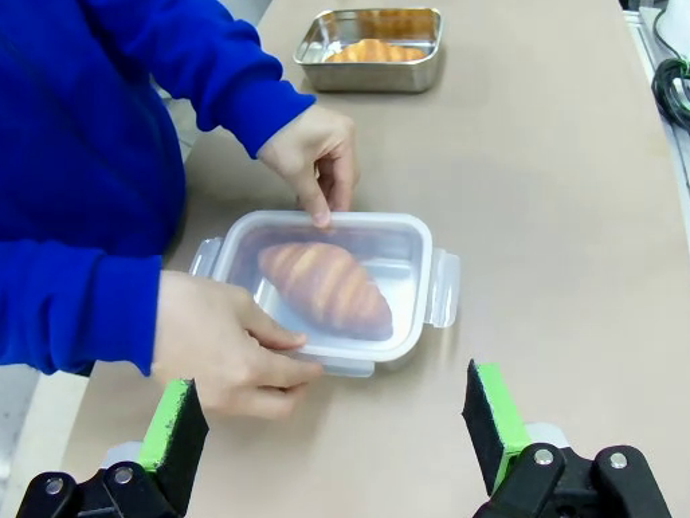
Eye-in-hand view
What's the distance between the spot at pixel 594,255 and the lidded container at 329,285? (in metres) 0.252 metres.
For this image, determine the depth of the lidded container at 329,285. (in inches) 15.6 inches.
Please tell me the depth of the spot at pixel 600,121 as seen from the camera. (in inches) 19.7 inches.
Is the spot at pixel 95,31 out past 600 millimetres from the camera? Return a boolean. False
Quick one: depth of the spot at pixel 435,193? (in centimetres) 49.7 centimetres.
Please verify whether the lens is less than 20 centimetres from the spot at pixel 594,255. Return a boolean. False
